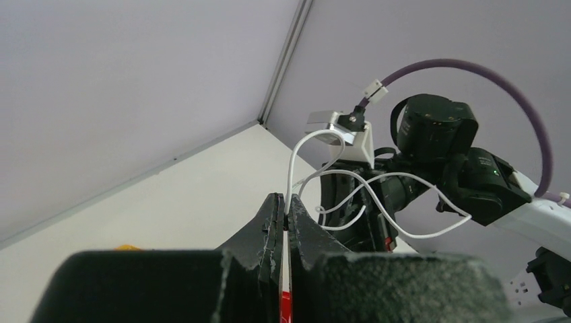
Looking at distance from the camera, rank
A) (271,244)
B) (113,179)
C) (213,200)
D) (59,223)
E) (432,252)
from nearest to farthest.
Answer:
(271,244) → (59,223) → (113,179) → (213,200) → (432,252)

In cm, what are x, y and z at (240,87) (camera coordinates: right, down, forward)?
(-13.4, -20.8, 80.0)

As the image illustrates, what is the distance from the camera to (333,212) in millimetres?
299

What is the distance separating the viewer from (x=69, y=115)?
1.536 feet

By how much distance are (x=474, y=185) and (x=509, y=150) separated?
1.435ft

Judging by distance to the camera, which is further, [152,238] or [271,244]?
[152,238]

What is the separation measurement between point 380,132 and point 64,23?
2.252ft

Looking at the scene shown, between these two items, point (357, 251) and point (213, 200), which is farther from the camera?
point (213, 200)

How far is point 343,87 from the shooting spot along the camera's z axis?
79.4cm

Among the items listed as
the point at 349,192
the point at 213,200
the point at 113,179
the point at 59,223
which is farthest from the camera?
the point at 213,200

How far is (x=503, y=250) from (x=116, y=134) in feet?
3.210

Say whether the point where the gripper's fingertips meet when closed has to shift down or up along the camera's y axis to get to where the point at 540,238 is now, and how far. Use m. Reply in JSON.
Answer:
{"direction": "down", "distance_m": 0.069}

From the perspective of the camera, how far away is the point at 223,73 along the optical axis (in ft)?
2.293

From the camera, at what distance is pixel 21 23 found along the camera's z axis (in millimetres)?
345

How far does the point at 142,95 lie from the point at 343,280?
0.615m

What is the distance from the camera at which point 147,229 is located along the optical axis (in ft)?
2.078

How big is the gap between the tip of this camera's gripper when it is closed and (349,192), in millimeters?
150

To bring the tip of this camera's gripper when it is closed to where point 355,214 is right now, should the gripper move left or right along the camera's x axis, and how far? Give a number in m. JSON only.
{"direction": "right", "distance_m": 0.068}

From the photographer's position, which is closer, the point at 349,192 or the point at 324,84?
the point at 349,192

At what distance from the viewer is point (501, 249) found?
0.771 m

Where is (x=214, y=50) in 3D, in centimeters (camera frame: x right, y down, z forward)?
(-16.1, -24.2, 62.3)

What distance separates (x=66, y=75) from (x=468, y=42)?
28.50 inches

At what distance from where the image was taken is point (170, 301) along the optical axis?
0.030 m

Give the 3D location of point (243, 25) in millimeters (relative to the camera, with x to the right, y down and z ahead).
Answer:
(-102, -304, 639)

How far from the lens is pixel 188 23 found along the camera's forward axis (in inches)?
20.73

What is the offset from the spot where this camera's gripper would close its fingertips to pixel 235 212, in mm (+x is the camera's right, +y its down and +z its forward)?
(-135, 105, 587)

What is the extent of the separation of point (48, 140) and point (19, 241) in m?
0.224
